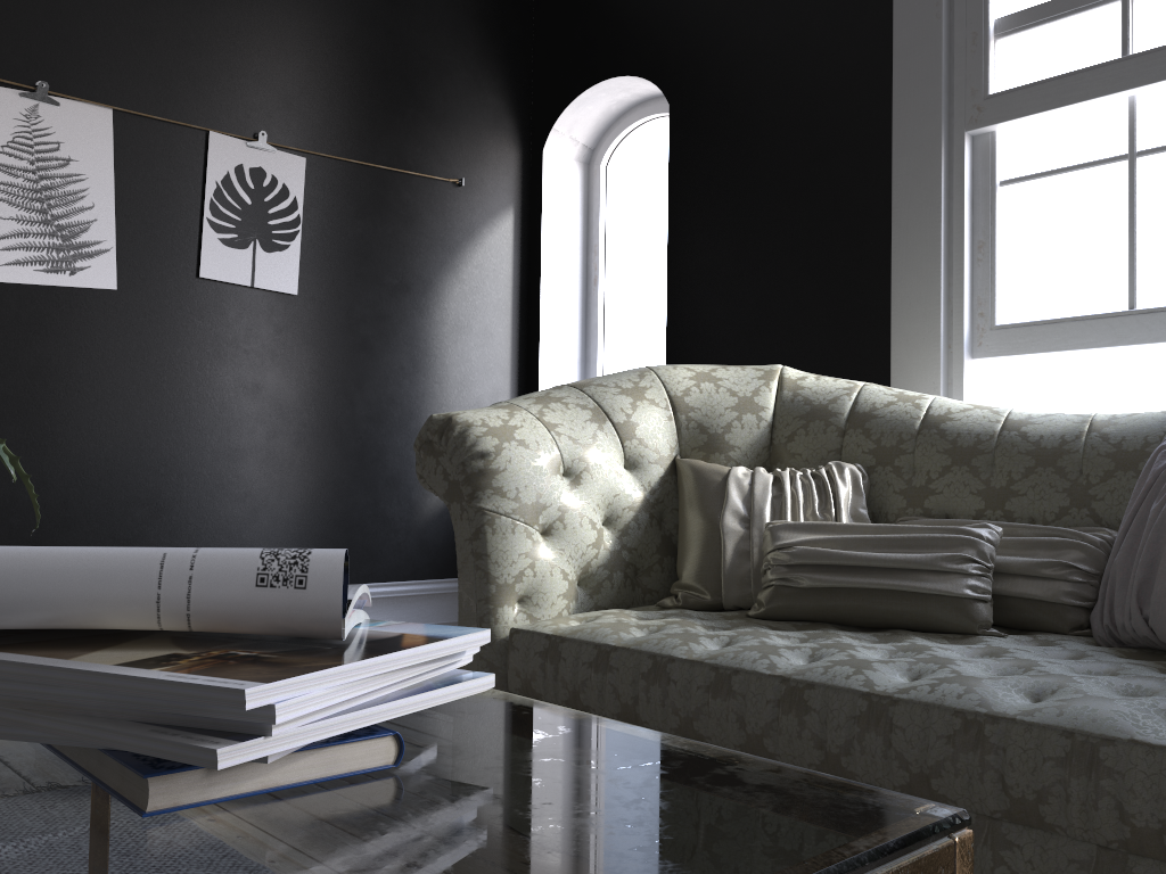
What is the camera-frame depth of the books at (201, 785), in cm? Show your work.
Edges: (70, 765), (403, 744)
Real span parallel to the image plane ~ 22.3 cm
Apparent span = sqrt((403 - 70)**2 + (765 - 744)**2) = 334 px
Focal length ~ 1010 px
Distance from the camera = focal length * real span / apparent span = 1010 * 22.3 / 334 = 67.4 cm
